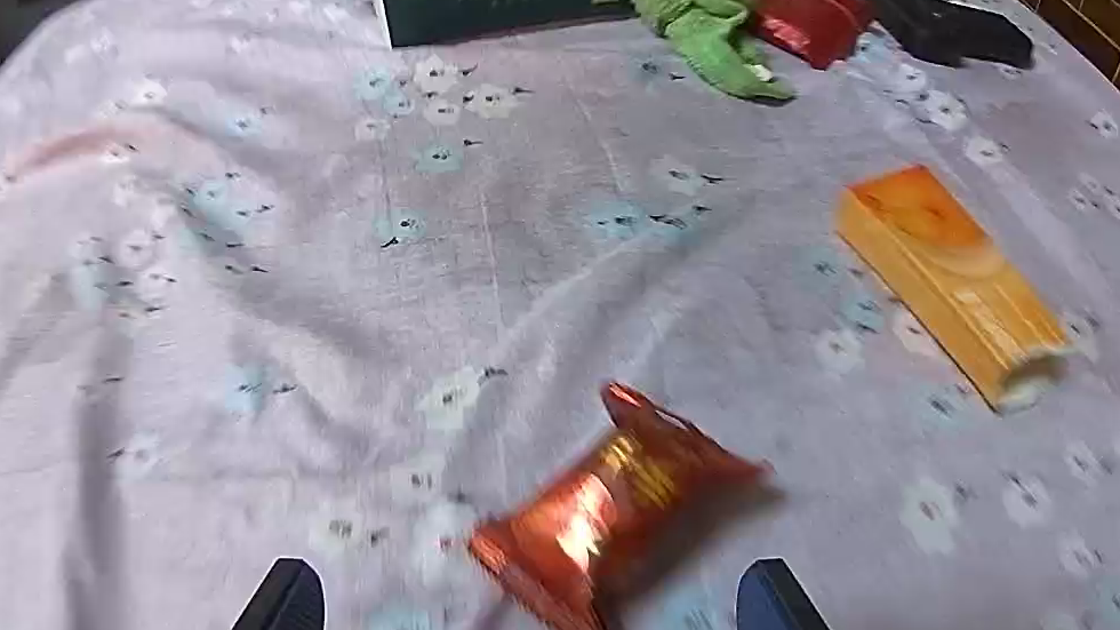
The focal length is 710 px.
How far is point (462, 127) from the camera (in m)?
0.312
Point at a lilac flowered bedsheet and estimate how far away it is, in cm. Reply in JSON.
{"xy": [234, 281], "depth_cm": 25.9}
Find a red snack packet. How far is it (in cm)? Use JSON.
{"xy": [577, 544], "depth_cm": 16.8}
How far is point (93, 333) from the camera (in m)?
0.248
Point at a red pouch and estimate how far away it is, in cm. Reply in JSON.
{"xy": [812, 18], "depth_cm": 35.0}
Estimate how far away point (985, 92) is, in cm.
34.0
